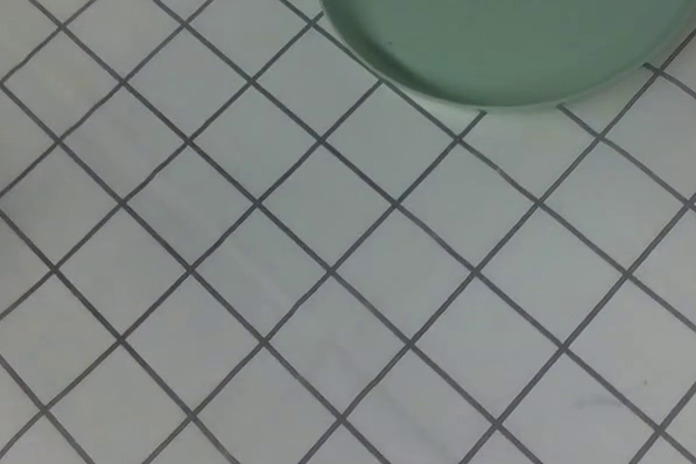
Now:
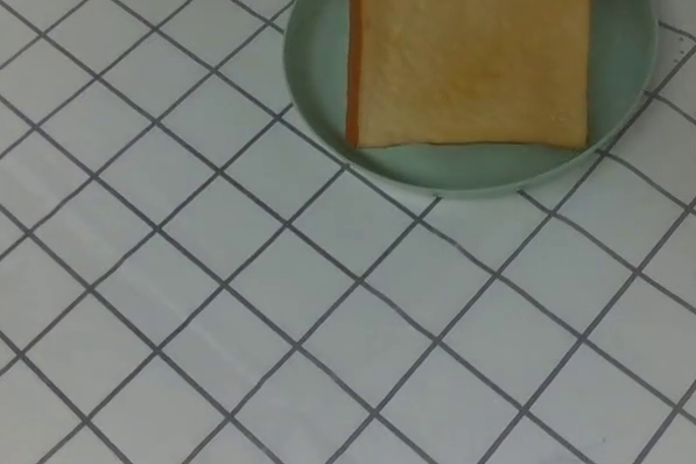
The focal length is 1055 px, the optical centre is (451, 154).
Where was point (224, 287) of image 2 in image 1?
[257, 206]
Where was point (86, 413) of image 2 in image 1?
[121, 332]
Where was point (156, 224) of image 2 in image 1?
[187, 136]
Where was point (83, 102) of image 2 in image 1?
[110, 0]
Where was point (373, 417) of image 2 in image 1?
[408, 349]
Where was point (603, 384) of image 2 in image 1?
[647, 323]
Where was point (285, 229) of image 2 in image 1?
[319, 145]
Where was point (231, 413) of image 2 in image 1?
[265, 338]
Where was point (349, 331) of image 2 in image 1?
[384, 258]
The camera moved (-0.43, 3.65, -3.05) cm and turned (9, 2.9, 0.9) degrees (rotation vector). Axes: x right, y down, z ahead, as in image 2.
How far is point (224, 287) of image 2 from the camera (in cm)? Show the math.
Match in image 1: (257, 206)
Lens distortion: small
Corrected for the turn = (257, 206) rotated by (-9, -2.9, -0.9) degrees = (199, 380)
Parallax in y = 380 - 287 = 93 px
Pixels from centre = 380 - 154 = 226 px
Depth = (focal length * move down - pixels from centre * move ahead) / parallax = (1055 * 3.65 - 226 * (-3.05)) / 93 = (3850.75 - (-689.3)) / 93 = 4540.05 / 93 = 48.8 cm
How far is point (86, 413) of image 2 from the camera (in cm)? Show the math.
Match in image 1: (121, 332)
Lens distortion: small
Corrected for the turn = (121, 332) rotated by (-9, -2.9, -0.9) degrees = (51, 520)
Parallax in y = 520 - 413 = 107 px
Pixels from centre = 520 - 154 = 366 px
Depth = (focal length * move down - pixels from centre * move ahead) / parallax = (1055 * 3.65 - 366 * (-3.05)) / 107 = (3850.75 - (-1116.3)) / 107 = 4967.05 / 107 = 46.4 cm
